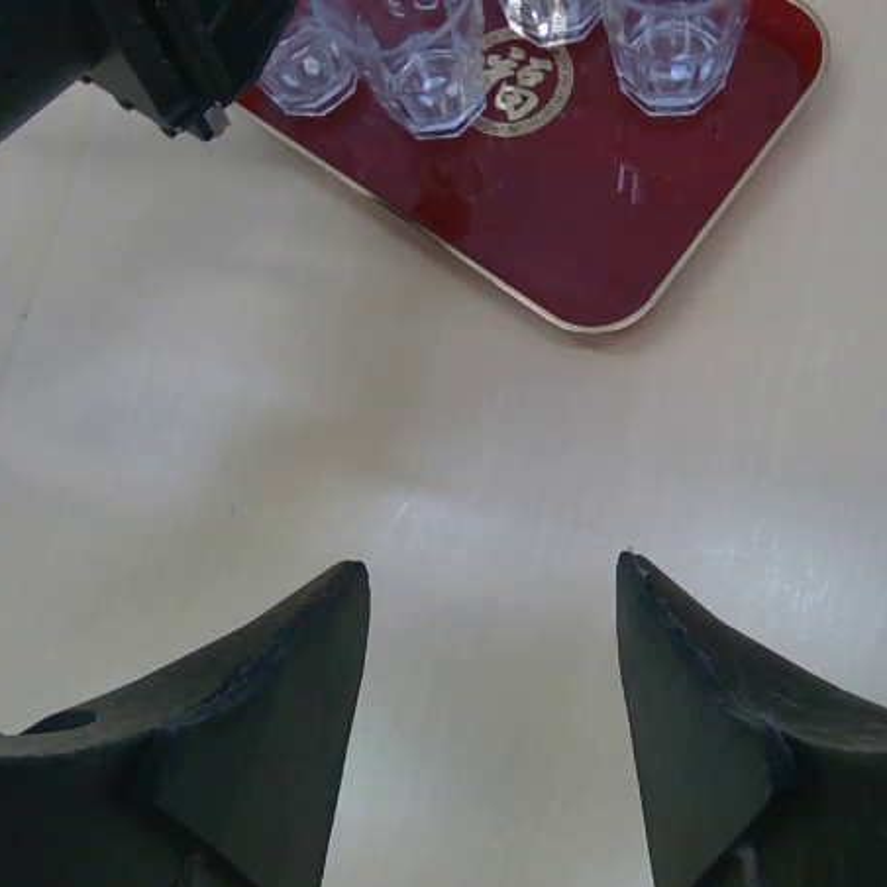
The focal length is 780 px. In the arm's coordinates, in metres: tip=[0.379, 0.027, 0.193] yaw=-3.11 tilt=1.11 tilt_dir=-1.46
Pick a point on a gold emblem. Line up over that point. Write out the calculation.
Gold emblem: at (528, 79)
Spot straight below the gripper: (574, 617)
Offset right in the image ≈ -0.013 m
Offset up in the image ≈ 0.237 m
Image right, in the arm's axes = (cos(yaw), sin(yaw)) = (cos(-3.11), sin(-3.11)) = (-1.000, -0.032)
Image up, in the arm's axes = (-sin(yaw), cos(yaw)) = (0.032, -1.000)
Move = offset right × image right + offset up × image up = -0.013 × (-1.000, -0.032) + 0.237 × (0.032, -1.000) = (0.021, -0.237) m
Goal = tip + move = (0.379, 0.027) + (0.021, -0.237) = (0.400, -0.210) m
Distance to move = √(0.021² + (-0.237)²) = 0.238 m
Already lined up (within 0.02 m)? 0.238 ≥ 0.02, so no
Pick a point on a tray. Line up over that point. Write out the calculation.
Tray: at (573, 197)
Spot straight below the gripper: (574, 617)
Offset right in the image ≈ 0.006 m
Offset up in the image ≈ 0.176 m
Image right, in the arm's axes = (cos(yaw), sin(yaw)) = (cos(-3.11), sin(-3.11)) = (-1.000, -0.032)
Image up, in the arm's axes = (-sin(yaw), cos(yaw)) = (0.032, -1.000)
Move = offset right × image right + offset up × image up = 0.006 × (-1.000, -0.032) + 0.176 × (0.032, -1.000) = (0.000, -0.176) m
Goal = tip + move = (0.379, 0.027) + (0.000, -0.176) = (0.379, -0.149) m
Distance to move = √(0.000² + (-0.176)²) = 0.176 m
Already lined up (within 0.02 m)? 0.176 ≥ 0.02, so no
